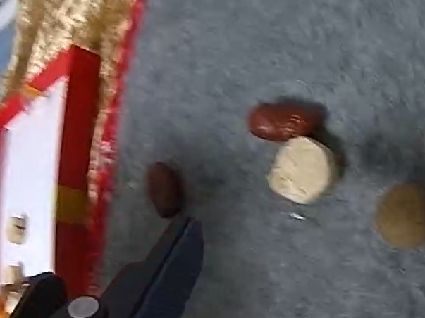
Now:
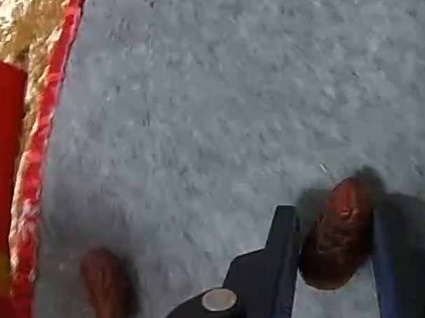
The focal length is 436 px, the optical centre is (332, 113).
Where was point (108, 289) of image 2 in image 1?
[165, 194]
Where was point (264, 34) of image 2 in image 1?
[267, 1]
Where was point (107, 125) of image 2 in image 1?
[165, 77]
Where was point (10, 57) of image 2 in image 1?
[87, 46]
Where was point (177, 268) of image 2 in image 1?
[212, 165]
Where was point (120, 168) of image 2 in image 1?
[175, 104]
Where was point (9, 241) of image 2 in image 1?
[88, 178]
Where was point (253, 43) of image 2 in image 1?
[261, 9]
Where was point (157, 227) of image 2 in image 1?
[200, 138]
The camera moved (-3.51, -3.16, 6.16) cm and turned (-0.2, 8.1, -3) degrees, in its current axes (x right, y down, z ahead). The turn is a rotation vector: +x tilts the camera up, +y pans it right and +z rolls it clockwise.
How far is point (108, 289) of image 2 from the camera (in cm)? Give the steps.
Same point in image 1: (165, 194)
Lens distortion: too large to triangulate
Estimated depth ≈ 13.1 cm
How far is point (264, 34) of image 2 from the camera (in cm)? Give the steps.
Same point in image 1: (267, 1)
Lens distortion: small
With the camera's turn undone = (267, 1) rotated by (0.2, -8.1, 3) degrees = (208, -9)
Parallax in x = 208 - 264 = -56 px
Pixels from centre = 208 - 332 = -124 px
Depth = (focal length × move right - pixels from centre × move ahead) / parallax = (436 × (-3.51) - (-124) × 6.16) / (-56) = (-1530.36 - (-763.84)) / (-56) = -766.52 / (-56) = 13.7 cm
